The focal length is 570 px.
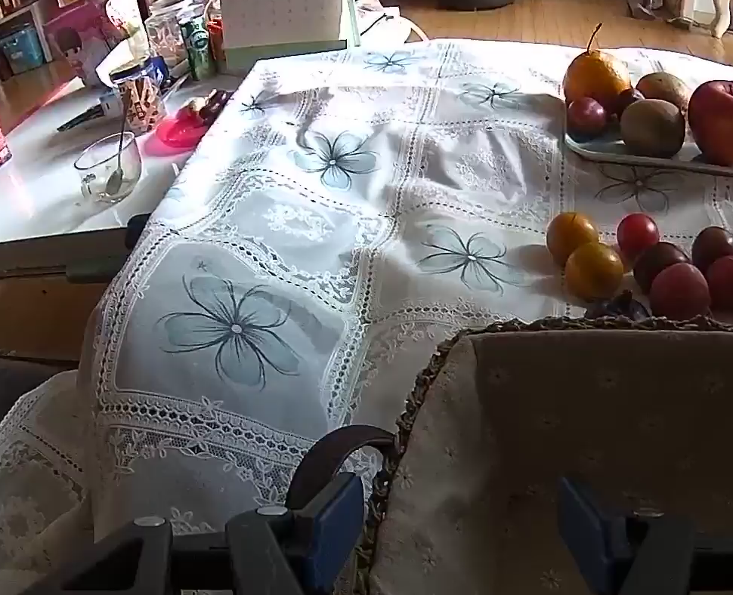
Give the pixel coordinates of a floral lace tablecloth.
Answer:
(323,224)

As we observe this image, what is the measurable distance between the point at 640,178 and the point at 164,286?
0.37 metres

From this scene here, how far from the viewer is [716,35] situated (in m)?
1.94

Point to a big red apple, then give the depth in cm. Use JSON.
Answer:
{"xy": [728, 121], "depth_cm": 37.8}

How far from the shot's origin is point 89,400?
0.867 feet

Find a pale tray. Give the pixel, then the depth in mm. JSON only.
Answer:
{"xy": [667, 160], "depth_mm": 417}

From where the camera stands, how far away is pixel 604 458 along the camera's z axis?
0.771ft

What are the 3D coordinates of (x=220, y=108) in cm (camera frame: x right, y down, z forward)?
(-26.0, -32.6, 91.9)

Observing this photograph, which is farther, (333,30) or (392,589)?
(333,30)

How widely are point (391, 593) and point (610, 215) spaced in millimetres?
349

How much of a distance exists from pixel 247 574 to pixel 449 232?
34.0 centimetres

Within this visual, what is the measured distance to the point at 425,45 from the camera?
69.0cm

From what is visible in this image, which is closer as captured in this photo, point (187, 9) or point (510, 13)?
point (187, 9)

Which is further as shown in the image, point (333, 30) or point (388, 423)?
point (333, 30)

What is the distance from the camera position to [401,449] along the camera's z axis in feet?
0.63

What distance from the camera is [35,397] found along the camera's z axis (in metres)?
0.40

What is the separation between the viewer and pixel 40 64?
348.7cm

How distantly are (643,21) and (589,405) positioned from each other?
2.52 m

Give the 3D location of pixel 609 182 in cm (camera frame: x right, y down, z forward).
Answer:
(19.9, -10.1, 43.5)

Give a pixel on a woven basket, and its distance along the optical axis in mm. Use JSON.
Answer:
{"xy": [685, 334], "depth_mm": 200}

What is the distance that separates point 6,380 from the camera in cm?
43.0

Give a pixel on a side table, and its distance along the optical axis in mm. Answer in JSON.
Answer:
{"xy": [29, 193], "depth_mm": 906}
